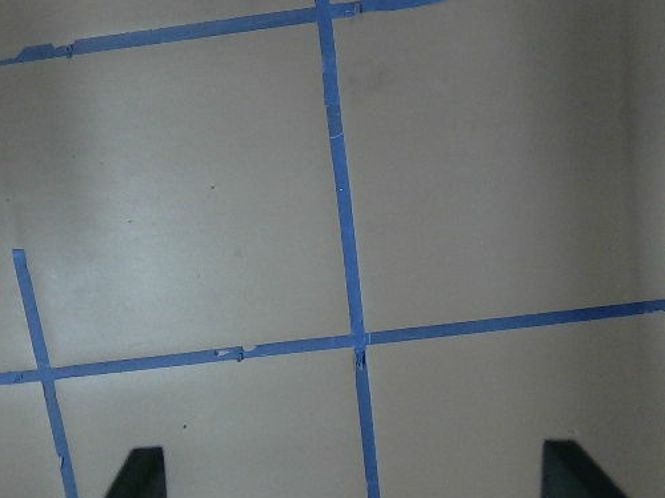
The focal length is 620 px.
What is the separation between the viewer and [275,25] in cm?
42.1

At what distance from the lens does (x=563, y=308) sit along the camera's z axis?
472 millimetres

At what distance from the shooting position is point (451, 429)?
0.49 metres

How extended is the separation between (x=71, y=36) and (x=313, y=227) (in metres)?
0.22

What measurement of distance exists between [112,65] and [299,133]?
0.459ft

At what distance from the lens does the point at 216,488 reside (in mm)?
502

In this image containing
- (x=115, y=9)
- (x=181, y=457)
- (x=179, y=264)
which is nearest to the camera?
(x=115, y=9)

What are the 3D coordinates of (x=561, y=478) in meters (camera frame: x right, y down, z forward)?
(0.050, 0.050, 0.138)

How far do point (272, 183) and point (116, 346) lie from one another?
0.18 metres

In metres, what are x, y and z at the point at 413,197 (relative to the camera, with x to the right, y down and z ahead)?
(0.059, -0.038, 0.450)

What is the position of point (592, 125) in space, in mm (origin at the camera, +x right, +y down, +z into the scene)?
(184, -88, 441)

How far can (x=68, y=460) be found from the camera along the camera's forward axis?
1.623 ft

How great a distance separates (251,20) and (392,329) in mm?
248

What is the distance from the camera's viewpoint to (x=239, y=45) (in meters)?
0.42

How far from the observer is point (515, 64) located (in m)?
0.43

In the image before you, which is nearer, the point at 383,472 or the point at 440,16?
the point at 440,16

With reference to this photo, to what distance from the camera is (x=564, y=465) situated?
0.14m

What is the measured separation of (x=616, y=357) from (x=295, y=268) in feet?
0.84

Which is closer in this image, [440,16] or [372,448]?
[440,16]

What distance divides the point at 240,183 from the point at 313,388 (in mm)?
170

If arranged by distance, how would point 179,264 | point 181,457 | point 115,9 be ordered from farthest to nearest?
point 181,457
point 179,264
point 115,9

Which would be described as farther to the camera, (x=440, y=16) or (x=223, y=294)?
(x=223, y=294)

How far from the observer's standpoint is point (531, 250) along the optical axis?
0.46 meters
